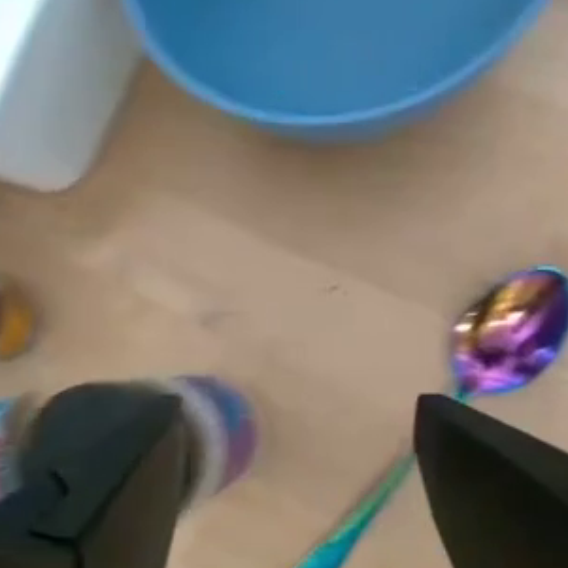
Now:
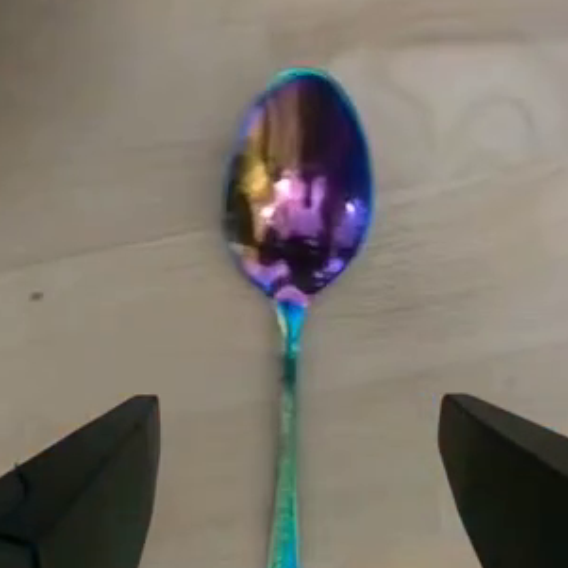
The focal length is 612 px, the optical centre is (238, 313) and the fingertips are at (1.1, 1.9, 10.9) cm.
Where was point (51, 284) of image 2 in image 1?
[346, 289]
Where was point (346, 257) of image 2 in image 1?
[518, 379]
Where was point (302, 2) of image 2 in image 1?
out of view
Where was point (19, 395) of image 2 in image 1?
[284, 331]
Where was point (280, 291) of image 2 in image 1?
[466, 370]
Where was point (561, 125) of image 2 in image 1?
out of view
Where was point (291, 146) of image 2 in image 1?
[528, 301]
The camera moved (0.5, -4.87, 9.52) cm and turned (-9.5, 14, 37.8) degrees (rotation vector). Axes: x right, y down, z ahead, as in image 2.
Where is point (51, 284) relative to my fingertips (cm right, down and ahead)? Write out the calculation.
Same point in image 1: (346, 289)
Lens distortion: small
With the camera's turn undone = (346, 289) rotated by (9.5, -14, -37.8) degrees = (135, 179)
Shift in y = 179 − 284 = -105 px
Pixels from centre = 179 − 313 = -134 px
Depth = (focal length × move down − pixels from centre × move ahead) ÷ shift = (612 × (-4.87) − (-134) × 9.52) ÷ (-105) = (-2980.44 − (-1275.68)) ÷ (-105) = -1704.76 ÷ (-105) = 16.2 cm
Right of the camera = (x − centre x) × depth ÷ focal length = (51 − 238) × 16.2 ÷ 612 = -5.0 cm
Down from the camera = (y − centre y) × depth ÷ focal length = (284 − 313) × 16.2 ÷ 612 = -0.8 cm
From the fingertips = (right, down, depth) − fingertips = (-5.0, -0.8, 16.2) − (1.1, 1.9, 10.9) = (-6.1, -2.7, 5.3) cm
Would the fingertips close on that exact spot? no
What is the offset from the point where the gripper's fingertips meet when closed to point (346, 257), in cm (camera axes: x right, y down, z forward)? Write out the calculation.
Same point in image 1: (518, 379)
Lens distortion: small
With the camera's turn undone = (518, 379) rotated by (9.5, -14, -37.8) degrees = (317, 154)
Shift in y = 154 − 257 = -103 px
Pixels from centre = 154 − 313 = -159 px
Depth = (focal length × move down − pixels from centre × move ahead) ÷ shift = (612 × (-4.87) − (-159) × 9.52) ÷ (-103) = (-2980.44 − (-1513.68)) ÷ (-103) = -1466.76 ÷ (-103) = 14.2 cm
Right of the camera = (x − centre x) × depth ÷ focal length = (346 − 238) × 14.2 ÷ 612 = 2.5 cm
Down from the camera = (y − centre y) × depth ÷ focal length = (257 − 313) × 14.2 ÷ 612 = -1.3 cm
From the fingertips = (right, down, depth) − fingertips = (2.5, -1.3, 14.2) − (1.1, 1.9, 10.9) = (1.4, -3.2, 3.3) cm
Would the fingertips close on that exact spot? no
